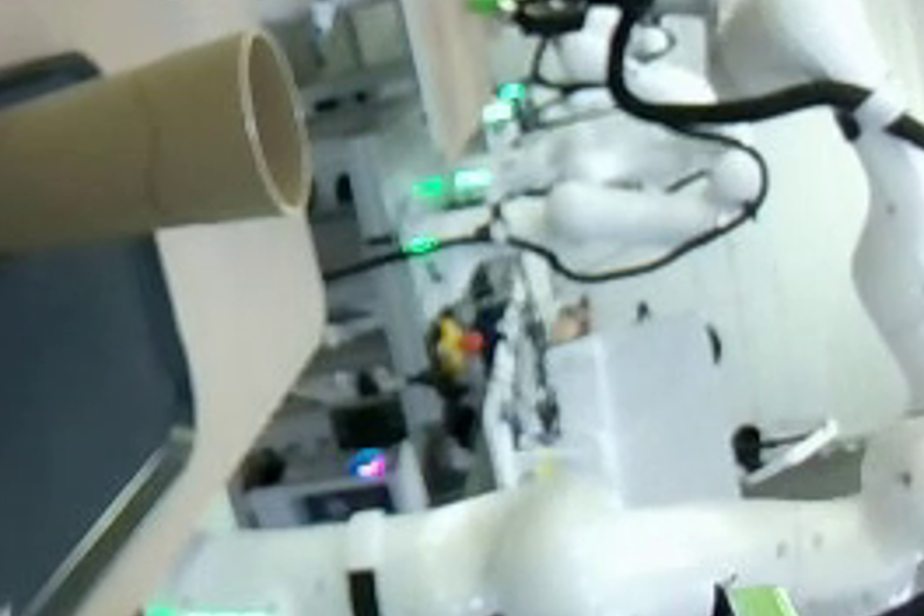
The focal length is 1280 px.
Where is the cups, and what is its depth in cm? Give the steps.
Position in the image: (127, 145)
Edge pixels: (111, 76), (135, 235)
Span in the image = √((135 - 111)² + (235 - 76)²) = 161 px
Actual span ≈ 7.2 cm
Depth = focal length · actual span / span in the image = 1280 · 7.2 / 161 = 57.2 cm
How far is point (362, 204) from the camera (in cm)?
251.4
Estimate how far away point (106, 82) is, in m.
0.575
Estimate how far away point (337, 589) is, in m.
1.046
